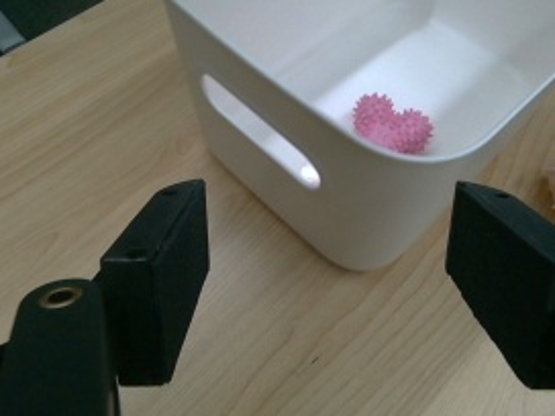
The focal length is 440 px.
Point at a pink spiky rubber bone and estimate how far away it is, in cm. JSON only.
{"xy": [394, 131], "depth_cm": 30.6}
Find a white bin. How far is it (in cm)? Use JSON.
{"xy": [443, 25], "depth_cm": 38.9}
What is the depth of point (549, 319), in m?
0.067
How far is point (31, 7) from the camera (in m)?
1.329
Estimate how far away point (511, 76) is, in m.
0.363
